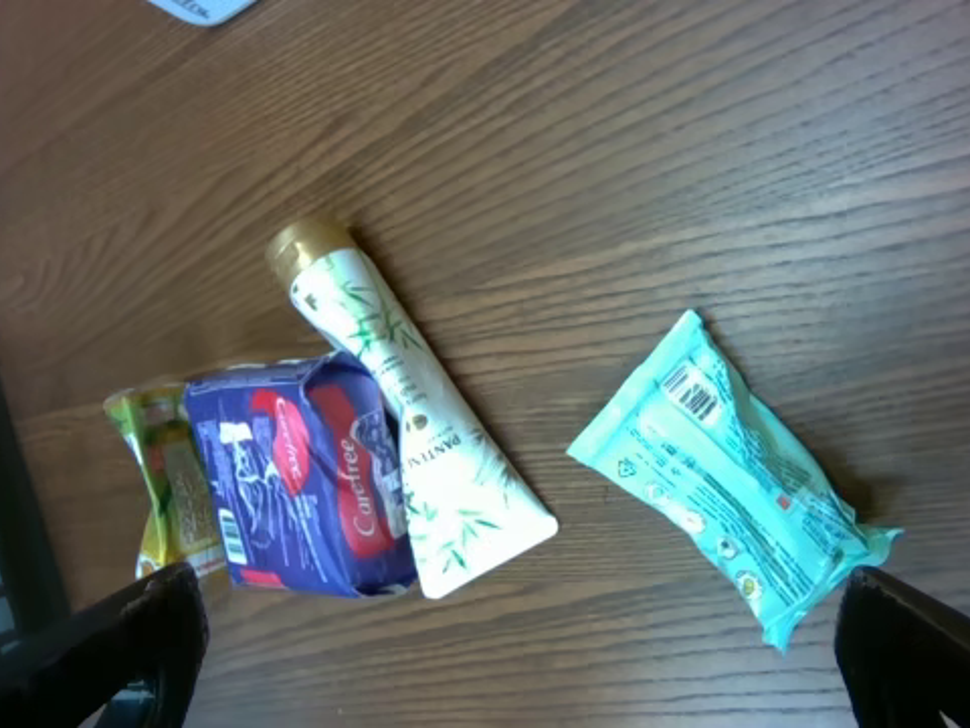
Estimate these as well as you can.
What's the depth to the barcode seen at (690, 395)? (Unit: cm) Number only.
28.3
what sideways move puts the gripper in line with the barcode seen at (690, 395)? (Unit: cm) Number only. Use signs: + is left.
-7.3
